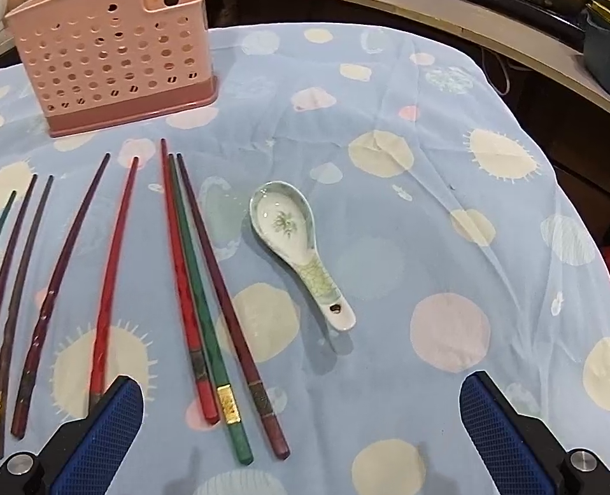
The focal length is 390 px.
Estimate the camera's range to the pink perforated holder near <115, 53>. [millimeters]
about 294 millimeters
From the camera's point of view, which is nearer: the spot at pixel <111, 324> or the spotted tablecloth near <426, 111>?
the spot at pixel <111, 324>
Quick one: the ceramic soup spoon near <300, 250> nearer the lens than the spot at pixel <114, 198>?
yes
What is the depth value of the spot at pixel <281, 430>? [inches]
about 6.8 inches
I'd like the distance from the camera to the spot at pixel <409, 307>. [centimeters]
about 21.6 centimeters
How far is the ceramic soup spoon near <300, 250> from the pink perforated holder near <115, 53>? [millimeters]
about 249 millimeters
